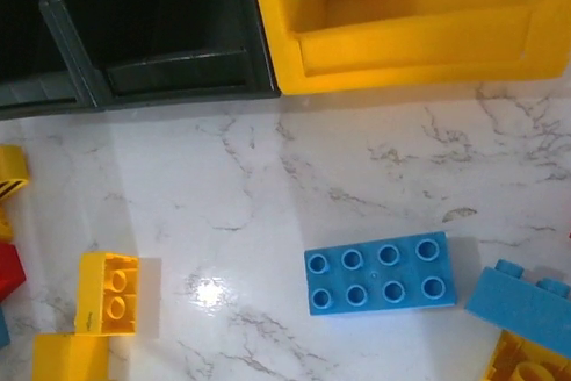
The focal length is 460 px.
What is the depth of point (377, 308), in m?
0.201
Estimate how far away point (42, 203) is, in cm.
34.0
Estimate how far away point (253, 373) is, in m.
0.242
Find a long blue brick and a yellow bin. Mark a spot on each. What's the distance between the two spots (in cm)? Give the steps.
Long blue brick: pixel (380, 274), depth ≈ 20.3 cm
Yellow bin: pixel (423, 40), depth ≈ 18.9 cm
Difference across the image ≈ 10.0 cm
Depth difference = 20.3 - 18.9 = 1.4 cm
Straight-line distance = √(difference across the image² + depth difference²) = √(10.0² + 1.4²) = 10.1 cm
